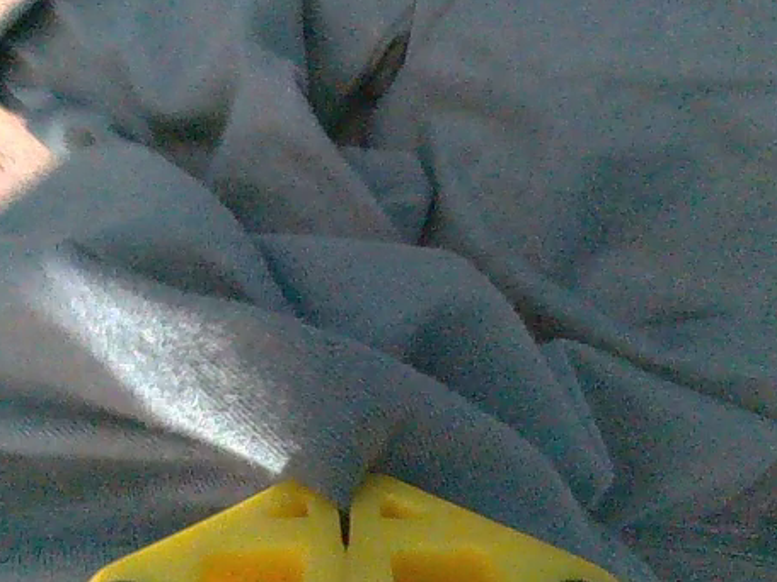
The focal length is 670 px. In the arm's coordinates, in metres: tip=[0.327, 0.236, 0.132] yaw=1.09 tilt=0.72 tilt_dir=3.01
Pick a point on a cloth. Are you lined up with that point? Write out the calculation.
Cloth: pixel (500, 233)
Where the gripper would land if it went straight down: (453, 455)
Error right in the image ~ 0.019 m
Error up in the image ~ 0.057 m
Image right, in the arm's axes = (cos(yaw), sin(yaw)) = (cos(1.09), sin(1.09)) = (0.462, 0.887)
Image up, in the arm's axes = (-sin(yaw), cos(yaw)) = (-0.887, 0.462)
Move = error right * image right + error up * image up = 0.019 * (0.462, 0.887) + 0.057 * (-0.887, 0.462) = (-0.042, 0.043) m
Goal = tip + move = (0.327, 0.236) + (-0.042, 0.043) = (0.285, 0.279) m
Distance to move = sqrt((-0.042)**2 + 0.043**2) = 0.060 m
Lined up (within 0.02 m)? 0.060 >= 0.02, so no
